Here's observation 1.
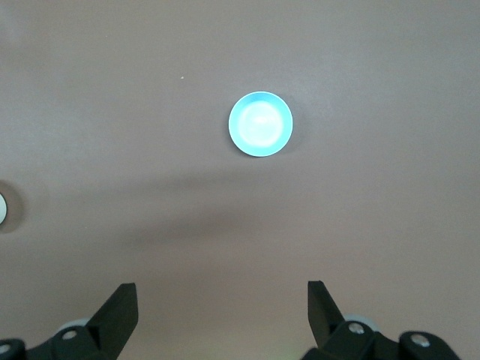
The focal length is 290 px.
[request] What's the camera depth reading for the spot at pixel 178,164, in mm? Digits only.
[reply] 609
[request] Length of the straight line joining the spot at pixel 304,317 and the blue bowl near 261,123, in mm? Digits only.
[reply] 445
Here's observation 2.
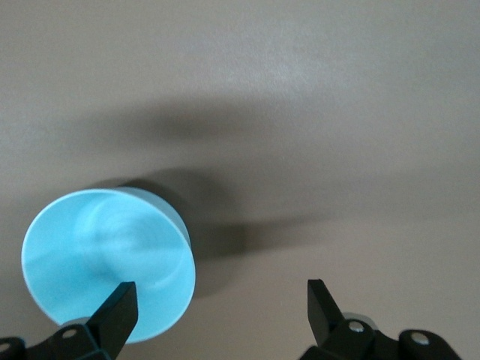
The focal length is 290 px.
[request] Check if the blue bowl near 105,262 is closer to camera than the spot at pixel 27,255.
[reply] no
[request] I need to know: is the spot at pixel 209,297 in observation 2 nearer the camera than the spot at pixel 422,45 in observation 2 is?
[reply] no
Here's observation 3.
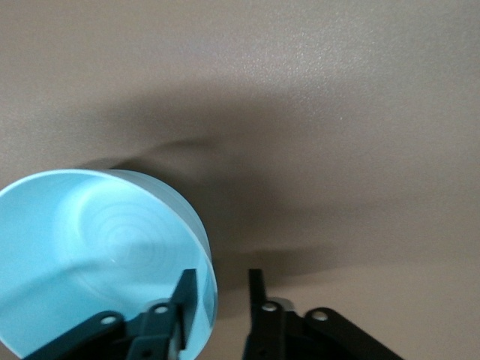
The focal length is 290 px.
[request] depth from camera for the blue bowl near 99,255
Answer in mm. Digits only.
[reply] 186
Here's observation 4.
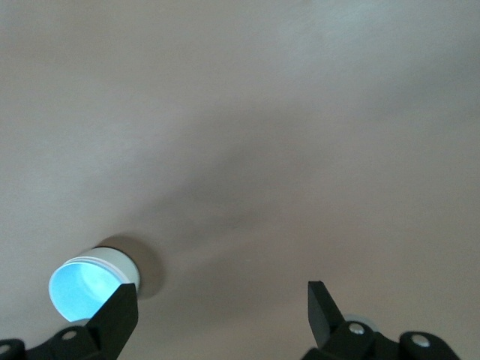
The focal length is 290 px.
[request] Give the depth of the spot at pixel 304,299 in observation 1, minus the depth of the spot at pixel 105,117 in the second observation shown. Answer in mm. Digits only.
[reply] 428
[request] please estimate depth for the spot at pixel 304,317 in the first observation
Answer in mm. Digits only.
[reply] 658
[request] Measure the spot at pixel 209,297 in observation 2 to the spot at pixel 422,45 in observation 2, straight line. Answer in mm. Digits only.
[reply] 268
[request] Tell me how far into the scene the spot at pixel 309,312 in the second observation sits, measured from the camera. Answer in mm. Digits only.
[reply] 145
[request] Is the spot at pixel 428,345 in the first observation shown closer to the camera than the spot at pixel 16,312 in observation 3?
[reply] yes
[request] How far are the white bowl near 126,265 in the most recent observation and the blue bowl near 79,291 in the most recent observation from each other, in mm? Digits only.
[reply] 78
